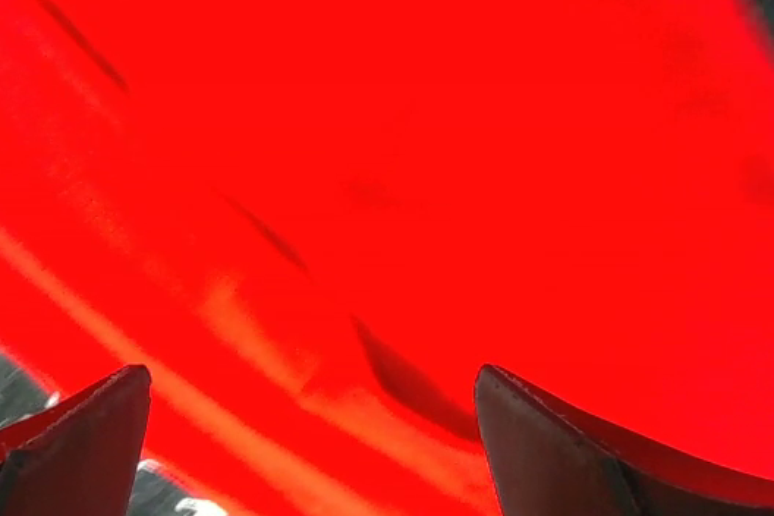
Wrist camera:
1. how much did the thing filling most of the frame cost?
Its price can't be told from the photo.
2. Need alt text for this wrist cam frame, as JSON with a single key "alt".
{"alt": "Close-up of a smooth red surface with soft folds filling most of the view, with two dark gripper fingers at the bottom edge"}
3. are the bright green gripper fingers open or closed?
Open, but they're dark, not green.
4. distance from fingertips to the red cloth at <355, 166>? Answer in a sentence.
The red cloth at <355, 166> is 5.6 cm away.
